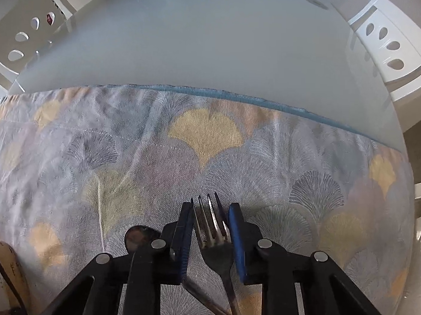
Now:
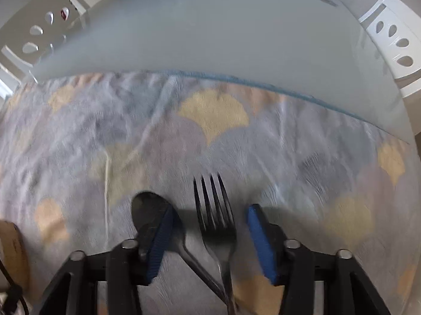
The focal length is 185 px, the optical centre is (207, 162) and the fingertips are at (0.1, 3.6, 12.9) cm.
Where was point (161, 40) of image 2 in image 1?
[148, 50]
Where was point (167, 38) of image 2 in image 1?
[155, 47]
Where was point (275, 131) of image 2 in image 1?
[269, 151]
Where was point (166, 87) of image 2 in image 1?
[155, 105]
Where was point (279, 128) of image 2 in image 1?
[273, 147]
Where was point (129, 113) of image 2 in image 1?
[118, 133]
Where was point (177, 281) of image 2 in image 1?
[178, 303]
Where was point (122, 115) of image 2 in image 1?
[110, 135]
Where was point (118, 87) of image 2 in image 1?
[105, 104]
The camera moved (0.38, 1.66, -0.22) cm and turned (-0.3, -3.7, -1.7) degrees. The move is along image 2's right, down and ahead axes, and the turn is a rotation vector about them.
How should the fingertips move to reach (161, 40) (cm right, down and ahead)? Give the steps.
In image 1: (148, 50)
Lens distortion: too large to triangulate
Depth by eye: about 19.7 cm
Right of the camera: about -6.0 cm
Down from the camera: about -15.8 cm
Offset = (right, down, depth) - fingertips = (-6.0, -15.8, 19.7) - (0.1, 3.6, 12.9) = (-6.1, -19.4, 6.8) cm
If I closed now, would that point be between the fingertips? no
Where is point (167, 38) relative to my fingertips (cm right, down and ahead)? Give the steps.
In image 1: (155, 47)
Lens distortion: too large to triangulate
Depth by eye: about 19.8 cm
Right of the camera: about -5.2 cm
Down from the camera: about -16.2 cm
Offset = (right, down, depth) - fingertips = (-5.2, -16.2, 19.8) - (0.1, 3.6, 12.9) = (-5.3, -19.8, 6.9) cm
If I closed now, would that point be between the fingertips? no
